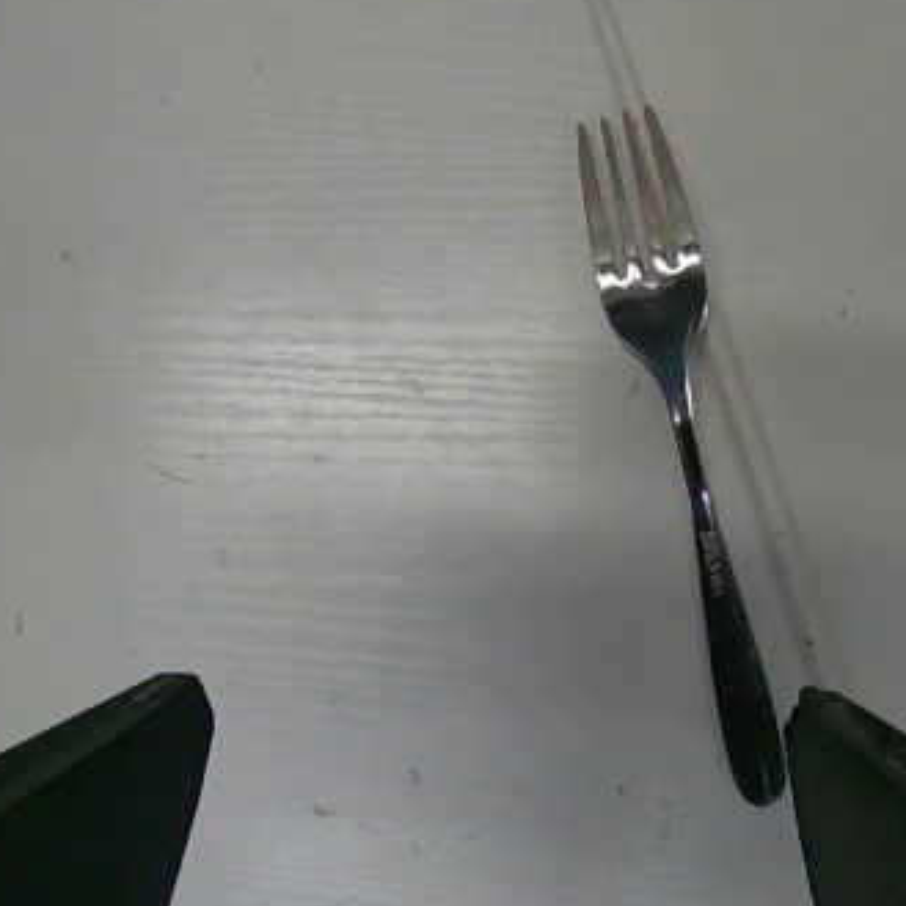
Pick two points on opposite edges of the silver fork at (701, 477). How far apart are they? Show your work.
True size: about 16.3 cm
Edge pixels: (613, 125), (780, 793)
Size in the image = sqrt((780 - 613)^2 + (793 - 125)^2) = 689 px
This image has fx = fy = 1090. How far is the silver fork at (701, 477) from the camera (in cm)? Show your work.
Depth = focal length * true size / size in the image = 1090 * 16.3 / 689 = 25.8 cm
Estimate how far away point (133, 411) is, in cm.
26.4
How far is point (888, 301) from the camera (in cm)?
24.8
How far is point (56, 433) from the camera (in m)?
0.267
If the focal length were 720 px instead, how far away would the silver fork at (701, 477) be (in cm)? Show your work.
Depth = focal length * true size / size in the image = 720 * 16.3 / 689 = 17.0 cm
